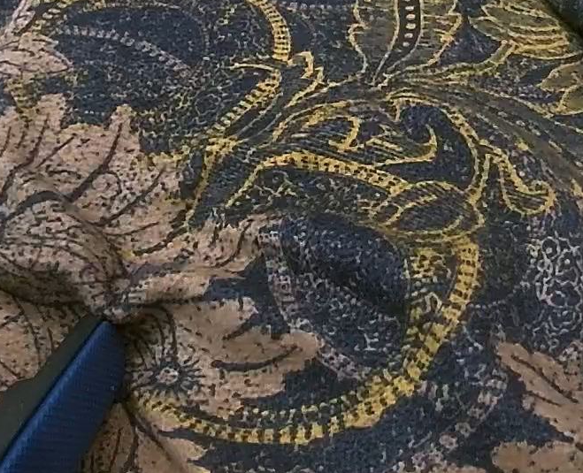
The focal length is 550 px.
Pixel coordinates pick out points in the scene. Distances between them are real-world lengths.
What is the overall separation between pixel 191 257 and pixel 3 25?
105mm

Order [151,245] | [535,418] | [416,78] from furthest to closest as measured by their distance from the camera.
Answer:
[416,78] → [151,245] → [535,418]

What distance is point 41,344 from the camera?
108mm

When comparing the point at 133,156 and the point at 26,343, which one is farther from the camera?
the point at 133,156

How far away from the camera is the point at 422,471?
92 mm

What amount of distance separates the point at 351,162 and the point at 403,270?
3.3 centimetres

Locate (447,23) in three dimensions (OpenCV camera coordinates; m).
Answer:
(0.048, -0.066, 0.157)

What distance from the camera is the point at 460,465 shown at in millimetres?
92

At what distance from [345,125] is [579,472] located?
9.7cm

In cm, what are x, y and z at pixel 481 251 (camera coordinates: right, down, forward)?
(4.0, 0.4, 11.2)

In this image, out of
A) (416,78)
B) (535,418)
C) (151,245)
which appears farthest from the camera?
(416,78)

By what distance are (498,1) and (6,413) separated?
184 mm

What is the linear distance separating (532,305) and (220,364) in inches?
2.53

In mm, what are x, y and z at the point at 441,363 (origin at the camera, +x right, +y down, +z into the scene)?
(28, 25, 99)

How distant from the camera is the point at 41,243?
0.109 metres

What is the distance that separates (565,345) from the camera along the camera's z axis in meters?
0.104

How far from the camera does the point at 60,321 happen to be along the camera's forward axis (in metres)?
0.111

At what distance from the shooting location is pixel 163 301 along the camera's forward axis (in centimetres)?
10.9

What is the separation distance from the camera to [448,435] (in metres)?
0.094

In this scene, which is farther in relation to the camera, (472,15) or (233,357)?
(472,15)

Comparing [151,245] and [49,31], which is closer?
[151,245]

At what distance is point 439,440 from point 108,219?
8.3 cm

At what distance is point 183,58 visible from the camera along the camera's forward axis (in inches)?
5.68
